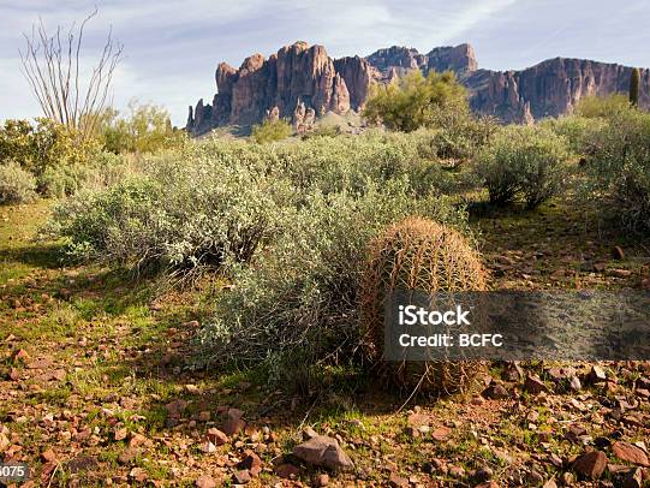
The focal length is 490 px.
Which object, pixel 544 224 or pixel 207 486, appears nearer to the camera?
pixel 207 486

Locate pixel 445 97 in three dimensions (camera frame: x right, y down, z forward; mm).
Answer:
(8438, -10255, 34493)

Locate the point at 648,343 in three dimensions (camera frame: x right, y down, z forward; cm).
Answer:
(306, 94, 468)

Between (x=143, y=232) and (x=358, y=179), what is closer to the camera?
(x=143, y=232)

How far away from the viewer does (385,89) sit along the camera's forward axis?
39.9 metres

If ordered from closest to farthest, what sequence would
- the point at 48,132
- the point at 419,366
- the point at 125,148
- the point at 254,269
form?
the point at 419,366 < the point at 254,269 < the point at 48,132 < the point at 125,148

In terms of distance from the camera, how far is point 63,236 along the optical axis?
9.18 meters

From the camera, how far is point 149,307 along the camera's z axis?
6.57 meters

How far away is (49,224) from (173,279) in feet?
10.7

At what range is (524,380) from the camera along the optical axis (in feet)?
14.2

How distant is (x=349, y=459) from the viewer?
338 cm

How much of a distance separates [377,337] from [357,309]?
52 cm

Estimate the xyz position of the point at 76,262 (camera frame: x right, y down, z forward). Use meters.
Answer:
(-4.36, 0.33, 8.51)

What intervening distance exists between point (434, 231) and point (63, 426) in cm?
340

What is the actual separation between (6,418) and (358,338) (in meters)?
3.08

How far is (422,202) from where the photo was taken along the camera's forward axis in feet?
21.5

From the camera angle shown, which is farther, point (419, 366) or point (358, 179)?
point (358, 179)

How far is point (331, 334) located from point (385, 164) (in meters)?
7.09

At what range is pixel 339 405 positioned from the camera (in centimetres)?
404

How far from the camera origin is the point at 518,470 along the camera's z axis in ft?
10.7

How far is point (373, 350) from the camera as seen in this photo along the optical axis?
4.41 meters

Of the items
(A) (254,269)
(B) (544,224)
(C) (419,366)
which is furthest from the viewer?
(B) (544,224)

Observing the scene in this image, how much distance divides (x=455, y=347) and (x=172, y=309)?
3.96 meters
